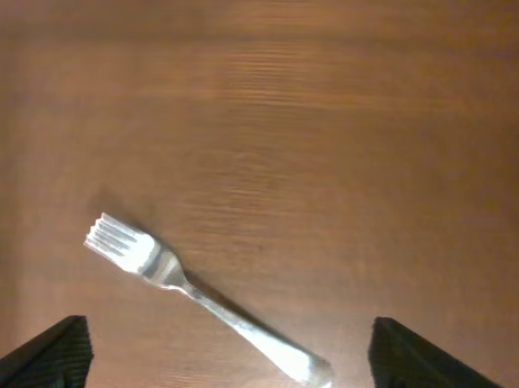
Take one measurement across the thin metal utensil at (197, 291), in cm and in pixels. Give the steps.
Real size ≈ 19.6 cm
Opposite edges: (94, 225), (332, 378)
Size in pixels = √((332 − 94)² + (378 − 225)²) = 283 px
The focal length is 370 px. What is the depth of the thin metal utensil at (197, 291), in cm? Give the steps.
Distance from the camera = focal length × real size / size in pixels = 370 × 19.6 / 283 = 25.6 cm
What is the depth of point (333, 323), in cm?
25.2
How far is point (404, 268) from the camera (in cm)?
25.3
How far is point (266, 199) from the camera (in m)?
0.253
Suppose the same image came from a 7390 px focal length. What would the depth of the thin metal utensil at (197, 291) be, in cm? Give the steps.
Distance from the camera = focal length × real size / size in pixels = 7390 × 19.6 / 283 = 511.8 cm
